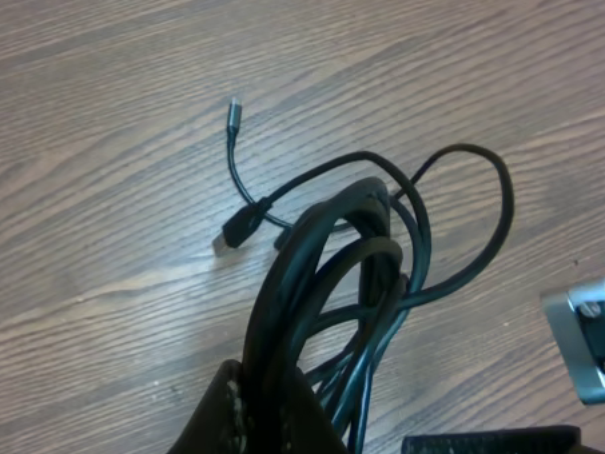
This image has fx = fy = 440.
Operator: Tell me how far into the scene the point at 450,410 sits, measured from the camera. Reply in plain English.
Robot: Estimated at 353 millimetres.
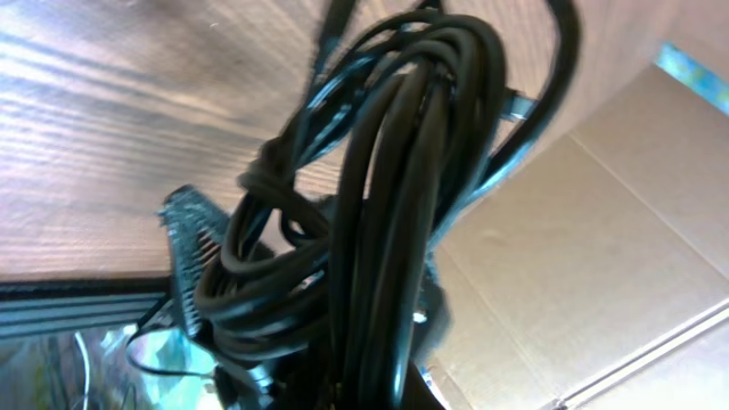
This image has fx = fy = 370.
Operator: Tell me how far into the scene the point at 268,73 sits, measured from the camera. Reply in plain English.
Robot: Estimated at 260 millimetres.
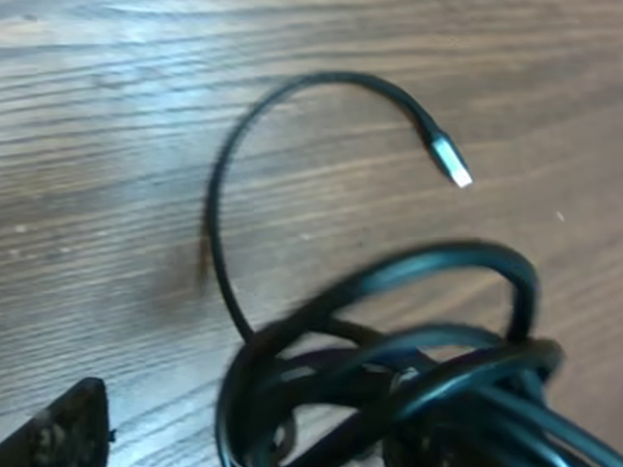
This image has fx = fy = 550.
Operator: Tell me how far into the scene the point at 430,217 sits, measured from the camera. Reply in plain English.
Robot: Estimated at 297 millimetres.
